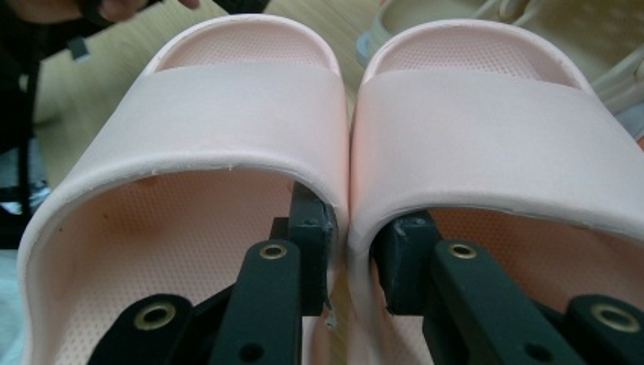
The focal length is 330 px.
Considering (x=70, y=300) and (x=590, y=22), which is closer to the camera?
(x=70, y=300)

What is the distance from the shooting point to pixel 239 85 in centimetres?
10.8

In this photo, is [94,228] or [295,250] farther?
[94,228]

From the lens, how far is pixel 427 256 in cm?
7.6

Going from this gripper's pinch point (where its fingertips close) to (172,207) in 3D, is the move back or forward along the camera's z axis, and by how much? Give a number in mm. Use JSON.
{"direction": "forward", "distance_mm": 50}

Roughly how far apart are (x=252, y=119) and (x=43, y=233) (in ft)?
0.207

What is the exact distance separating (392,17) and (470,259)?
25.2cm

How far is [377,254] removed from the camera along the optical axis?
8.9cm

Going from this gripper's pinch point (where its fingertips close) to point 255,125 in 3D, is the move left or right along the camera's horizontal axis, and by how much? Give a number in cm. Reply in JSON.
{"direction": "left", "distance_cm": 2.7}

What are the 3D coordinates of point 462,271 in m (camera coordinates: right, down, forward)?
(0.028, 0.017, 0.064)

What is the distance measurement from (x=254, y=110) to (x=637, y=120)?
11.63 inches

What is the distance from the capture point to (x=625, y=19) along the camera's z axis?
0.871 ft

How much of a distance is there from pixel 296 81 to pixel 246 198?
3.07 inches

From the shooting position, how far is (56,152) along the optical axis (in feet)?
1.067

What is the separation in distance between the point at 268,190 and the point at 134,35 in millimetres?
359

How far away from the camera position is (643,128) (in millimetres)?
240

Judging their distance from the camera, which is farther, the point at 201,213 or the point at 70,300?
the point at 201,213

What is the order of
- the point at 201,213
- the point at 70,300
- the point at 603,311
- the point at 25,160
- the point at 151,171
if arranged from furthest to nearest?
1. the point at 25,160
2. the point at 201,213
3. the point at 70,300
4. the point at 151,171
5. the point at 603,311

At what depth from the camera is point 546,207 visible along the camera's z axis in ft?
0.241

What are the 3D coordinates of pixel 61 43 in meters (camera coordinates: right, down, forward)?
(-0.330, -0.176, 0.416)

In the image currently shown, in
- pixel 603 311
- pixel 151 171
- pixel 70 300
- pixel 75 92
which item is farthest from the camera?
pixel 75 92

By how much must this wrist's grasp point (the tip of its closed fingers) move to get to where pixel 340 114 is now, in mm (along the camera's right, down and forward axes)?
(-1, -33, 16)

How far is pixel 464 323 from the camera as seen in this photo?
5.6 cm

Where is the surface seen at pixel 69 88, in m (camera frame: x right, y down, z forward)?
(-0.288, -0.106, 0.374)

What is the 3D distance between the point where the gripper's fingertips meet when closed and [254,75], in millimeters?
55

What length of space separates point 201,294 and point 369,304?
0.086 meters

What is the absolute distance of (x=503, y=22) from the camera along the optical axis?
249 mm
